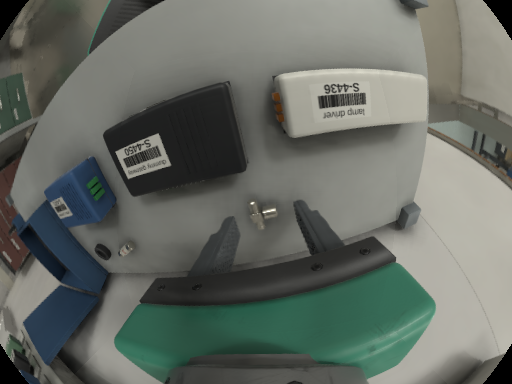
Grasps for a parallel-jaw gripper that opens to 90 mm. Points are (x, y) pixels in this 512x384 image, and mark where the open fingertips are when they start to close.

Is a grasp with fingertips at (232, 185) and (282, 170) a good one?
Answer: No

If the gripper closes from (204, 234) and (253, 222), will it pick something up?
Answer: No

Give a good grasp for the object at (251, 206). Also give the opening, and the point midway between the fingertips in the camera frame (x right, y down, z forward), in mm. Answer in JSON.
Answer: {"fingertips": [[241, 214], [286, 206]], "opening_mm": 50, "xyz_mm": [9, 21, 195]}

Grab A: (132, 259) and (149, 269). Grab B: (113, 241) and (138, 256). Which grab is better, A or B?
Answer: B

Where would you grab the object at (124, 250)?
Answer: [[118, 241], [135, 253]]

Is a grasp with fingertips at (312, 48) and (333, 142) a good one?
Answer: Yes

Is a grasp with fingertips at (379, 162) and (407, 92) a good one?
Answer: No

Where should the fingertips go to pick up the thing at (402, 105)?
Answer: [[350, 57], [357, 131]]

